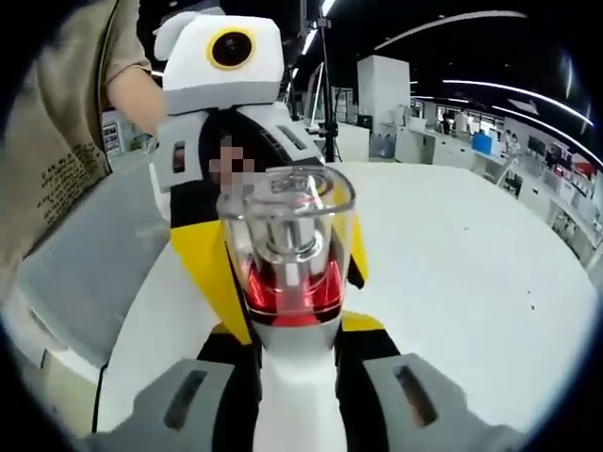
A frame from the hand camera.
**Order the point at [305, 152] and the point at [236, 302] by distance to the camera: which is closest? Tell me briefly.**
It's the point at [236, 302].

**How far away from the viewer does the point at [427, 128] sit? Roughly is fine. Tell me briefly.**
It's roughly 119 in from the lens.

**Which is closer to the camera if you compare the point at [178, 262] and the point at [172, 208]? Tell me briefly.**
The nearer one is the point at [172, 208].

